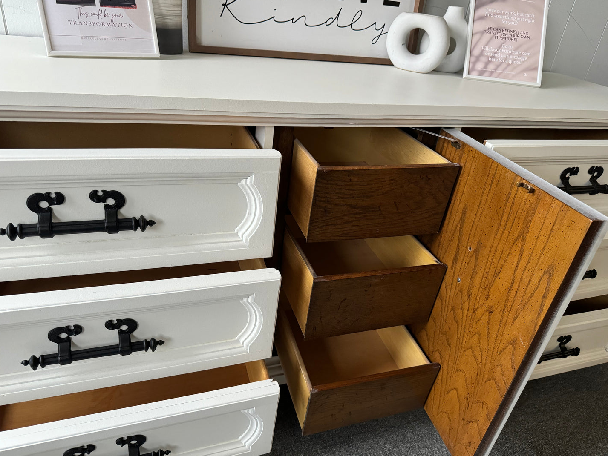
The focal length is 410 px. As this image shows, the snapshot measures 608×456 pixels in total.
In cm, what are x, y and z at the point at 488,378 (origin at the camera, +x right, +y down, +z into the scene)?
(31, 25, 67)

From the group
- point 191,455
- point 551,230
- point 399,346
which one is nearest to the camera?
point 551,230

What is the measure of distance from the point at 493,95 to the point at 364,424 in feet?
2.62

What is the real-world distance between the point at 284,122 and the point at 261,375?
460 mm

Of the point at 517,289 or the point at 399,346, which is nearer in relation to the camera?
the point at 517,289

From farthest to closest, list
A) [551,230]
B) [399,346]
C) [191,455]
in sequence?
[399,346], [191,455], [551,230]

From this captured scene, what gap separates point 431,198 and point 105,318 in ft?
1.86

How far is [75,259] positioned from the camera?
1.90ft

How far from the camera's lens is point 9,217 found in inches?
20.8

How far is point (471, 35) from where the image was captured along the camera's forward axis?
0.95 meters

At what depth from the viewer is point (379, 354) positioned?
1.02 meters

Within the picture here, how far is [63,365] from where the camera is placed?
2.02ft

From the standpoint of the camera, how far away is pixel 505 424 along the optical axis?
104cm

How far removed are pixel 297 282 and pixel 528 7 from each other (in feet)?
2.77

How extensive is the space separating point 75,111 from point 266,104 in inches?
9.9

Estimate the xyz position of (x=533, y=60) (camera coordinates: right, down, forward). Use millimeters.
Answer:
(545, -398, 967)

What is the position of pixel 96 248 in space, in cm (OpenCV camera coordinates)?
(-30, 3, 59)

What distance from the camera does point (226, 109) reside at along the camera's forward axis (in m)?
0.58

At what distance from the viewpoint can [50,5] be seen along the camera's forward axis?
70 centimetres

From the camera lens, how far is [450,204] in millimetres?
752

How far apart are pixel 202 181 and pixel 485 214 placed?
0.45 m

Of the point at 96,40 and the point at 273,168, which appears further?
the point at 96,40
